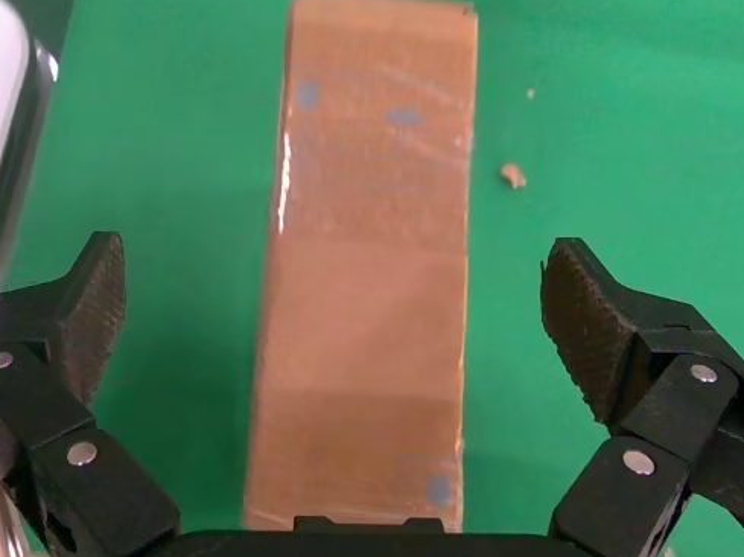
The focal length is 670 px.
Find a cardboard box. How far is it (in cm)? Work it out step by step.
Pixel: (356, 396)
Edge pixels: (266, 259), (466, 266)
Apparent size = sqrt((466 - 266)**2 + (266 - 259)**2) = 200 px
Actual size ~ 5.2 cm
Depth = focal length * actual size / apparent size = 670 * 5.2 / 200 = 17.4 cm
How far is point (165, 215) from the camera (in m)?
0.42
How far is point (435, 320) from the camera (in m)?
0.17
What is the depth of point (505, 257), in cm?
41.3
